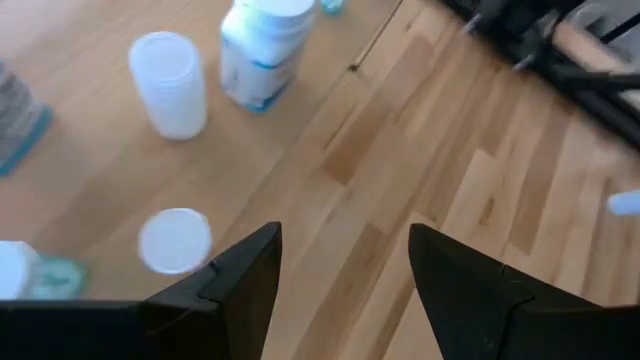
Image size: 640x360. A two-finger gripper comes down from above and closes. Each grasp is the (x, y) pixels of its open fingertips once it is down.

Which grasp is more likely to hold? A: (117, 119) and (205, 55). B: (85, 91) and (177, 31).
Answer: A

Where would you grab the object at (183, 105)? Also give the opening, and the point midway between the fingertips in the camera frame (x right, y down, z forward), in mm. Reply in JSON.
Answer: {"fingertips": [[121, 101], [222, 86]], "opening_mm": 53, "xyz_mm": [-82, -49, 179]}

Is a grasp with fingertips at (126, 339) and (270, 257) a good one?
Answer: No

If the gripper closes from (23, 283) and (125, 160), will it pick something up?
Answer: No

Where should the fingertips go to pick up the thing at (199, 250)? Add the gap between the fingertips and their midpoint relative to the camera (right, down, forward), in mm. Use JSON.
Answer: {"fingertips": [[144, 289], [220, 211]], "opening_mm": 49, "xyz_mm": [-67, 32, 158]}

